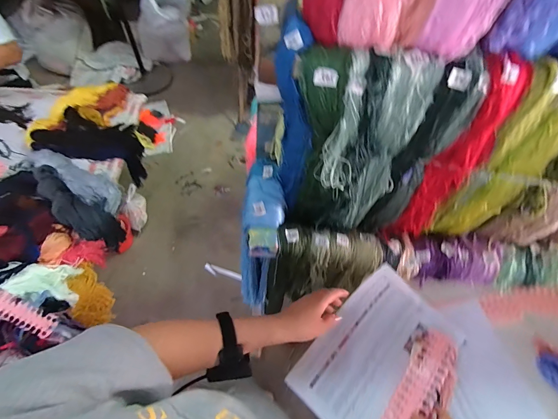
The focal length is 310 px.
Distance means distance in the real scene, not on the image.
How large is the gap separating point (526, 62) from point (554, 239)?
1.473 ft

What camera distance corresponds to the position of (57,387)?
22.4 centimetres

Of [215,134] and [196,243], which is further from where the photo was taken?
[215,134]

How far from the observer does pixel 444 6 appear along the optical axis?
32.9 centimetres

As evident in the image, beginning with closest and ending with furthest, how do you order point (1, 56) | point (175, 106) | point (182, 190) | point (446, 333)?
point (446, 333) → point (1, 56) → point (182, 190) → point (175, 106)

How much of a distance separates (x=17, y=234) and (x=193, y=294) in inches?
30.04

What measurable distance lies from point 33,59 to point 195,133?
3.538 ft

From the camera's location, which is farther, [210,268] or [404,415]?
[210,268]

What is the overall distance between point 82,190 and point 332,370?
1044 mm

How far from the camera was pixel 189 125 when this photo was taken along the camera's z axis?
201.8 cm

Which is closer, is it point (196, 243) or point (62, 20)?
point (196, 243)

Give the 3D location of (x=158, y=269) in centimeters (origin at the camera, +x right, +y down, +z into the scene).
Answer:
(-60.3, 29.6, 152.0)

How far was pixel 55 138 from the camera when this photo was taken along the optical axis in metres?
1.10

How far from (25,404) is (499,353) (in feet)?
2.40

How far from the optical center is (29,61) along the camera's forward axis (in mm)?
1847

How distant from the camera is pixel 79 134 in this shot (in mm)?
1140

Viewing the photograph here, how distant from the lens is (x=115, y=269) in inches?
57.30

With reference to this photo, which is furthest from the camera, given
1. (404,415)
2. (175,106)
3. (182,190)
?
(175,106)

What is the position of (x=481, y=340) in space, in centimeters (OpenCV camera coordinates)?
(39.6, 25.7, 60.8)

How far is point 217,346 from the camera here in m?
0.44

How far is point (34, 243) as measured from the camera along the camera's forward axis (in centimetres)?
94.9

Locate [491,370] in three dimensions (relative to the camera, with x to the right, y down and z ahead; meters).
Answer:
(0.401, 0.304, 0.587)

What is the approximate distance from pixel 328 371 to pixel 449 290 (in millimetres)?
304
